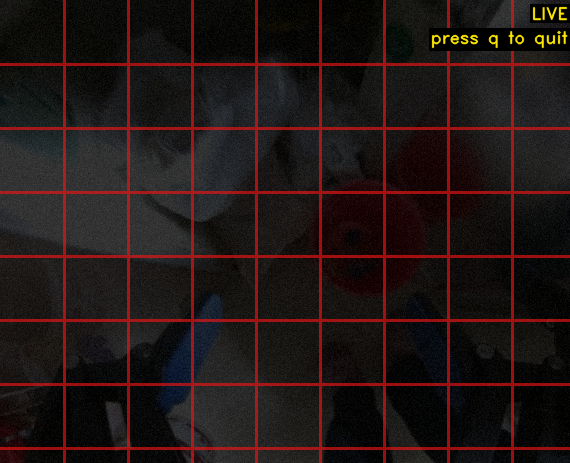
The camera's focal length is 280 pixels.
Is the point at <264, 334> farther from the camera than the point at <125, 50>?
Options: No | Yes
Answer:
Yes
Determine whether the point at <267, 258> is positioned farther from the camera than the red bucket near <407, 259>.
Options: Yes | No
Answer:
Yes
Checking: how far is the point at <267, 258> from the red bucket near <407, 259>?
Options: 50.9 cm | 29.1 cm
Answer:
29.1 cm
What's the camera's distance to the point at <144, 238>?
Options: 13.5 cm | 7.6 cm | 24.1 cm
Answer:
24.1 cm
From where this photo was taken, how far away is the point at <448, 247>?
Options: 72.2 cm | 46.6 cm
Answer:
46.6 cm
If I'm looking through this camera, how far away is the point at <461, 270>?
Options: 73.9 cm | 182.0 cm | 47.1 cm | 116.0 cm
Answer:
47.1 cm
